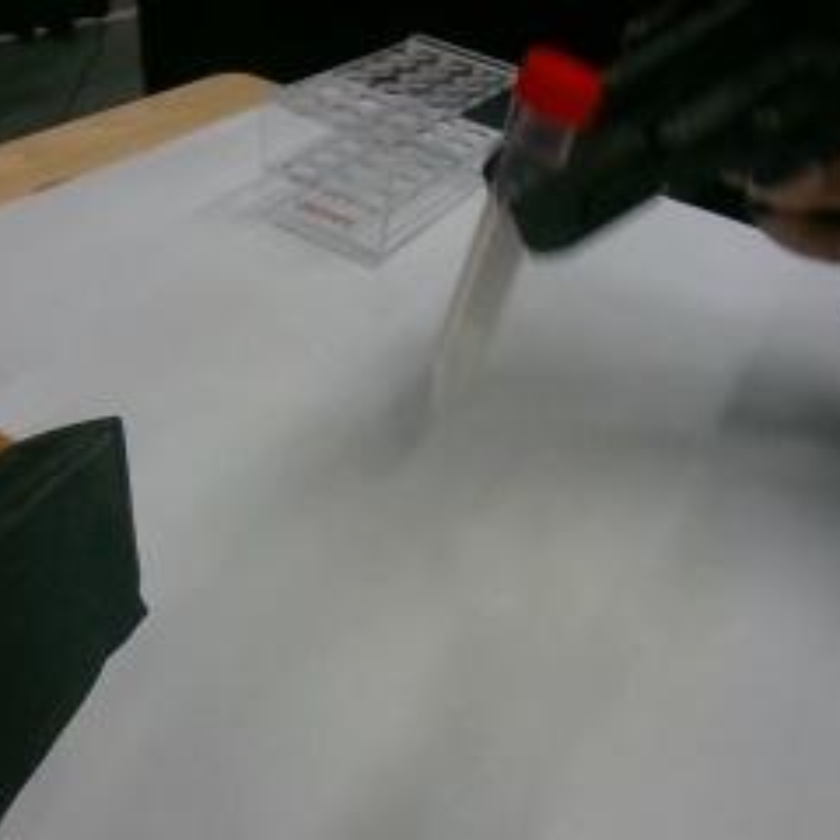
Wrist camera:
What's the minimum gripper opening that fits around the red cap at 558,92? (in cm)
Approximately 2.2 centimetres.
